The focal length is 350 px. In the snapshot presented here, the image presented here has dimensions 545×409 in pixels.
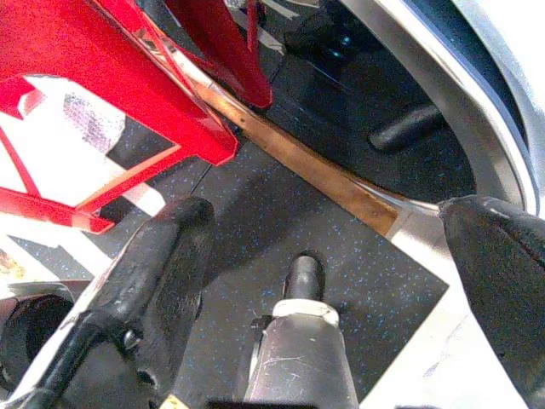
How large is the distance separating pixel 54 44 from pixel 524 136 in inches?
12.18

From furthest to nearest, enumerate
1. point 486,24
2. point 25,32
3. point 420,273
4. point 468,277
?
point 420,273 > point 25,32 > point 486,24 > point 468,277

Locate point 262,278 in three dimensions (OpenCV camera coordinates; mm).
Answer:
(-26, 151, 678)

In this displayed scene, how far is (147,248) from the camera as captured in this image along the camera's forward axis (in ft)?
0.219

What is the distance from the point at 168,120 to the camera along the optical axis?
0.408 metres

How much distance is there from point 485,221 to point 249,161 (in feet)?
2.041

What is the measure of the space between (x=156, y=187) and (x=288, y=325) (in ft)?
1.822

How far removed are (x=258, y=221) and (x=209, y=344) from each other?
0.845 ft

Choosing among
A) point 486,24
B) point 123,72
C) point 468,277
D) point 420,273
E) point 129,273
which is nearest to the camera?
point 129,273

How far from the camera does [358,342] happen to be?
2.179ft

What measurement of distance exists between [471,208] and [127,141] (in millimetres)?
770

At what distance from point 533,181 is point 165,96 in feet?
1.082

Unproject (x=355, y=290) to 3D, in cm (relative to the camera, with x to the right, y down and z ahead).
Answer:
(15.2, 17.2, 66.6)

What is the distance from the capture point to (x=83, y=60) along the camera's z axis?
0.267m

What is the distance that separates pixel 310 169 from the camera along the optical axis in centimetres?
69.5

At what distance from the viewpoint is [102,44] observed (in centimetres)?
27.0

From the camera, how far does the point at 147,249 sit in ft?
0.218

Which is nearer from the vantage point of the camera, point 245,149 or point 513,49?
point 513,49

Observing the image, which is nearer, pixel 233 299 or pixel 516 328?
pixel 516 328

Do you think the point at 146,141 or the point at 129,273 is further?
the point at 146,141

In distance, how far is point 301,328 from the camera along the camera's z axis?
25.1 centimetres

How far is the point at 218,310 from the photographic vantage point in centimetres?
67.8

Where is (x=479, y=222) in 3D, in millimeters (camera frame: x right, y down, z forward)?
(49, 5, 84)
